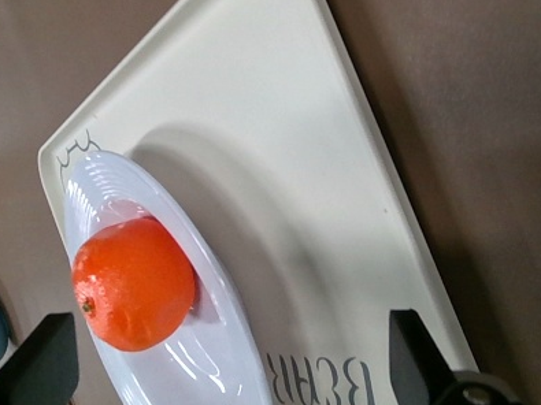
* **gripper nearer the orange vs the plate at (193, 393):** orange
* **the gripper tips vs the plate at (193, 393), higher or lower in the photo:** higher
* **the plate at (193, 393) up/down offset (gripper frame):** 15.0 cm down
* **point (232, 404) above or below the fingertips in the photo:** below
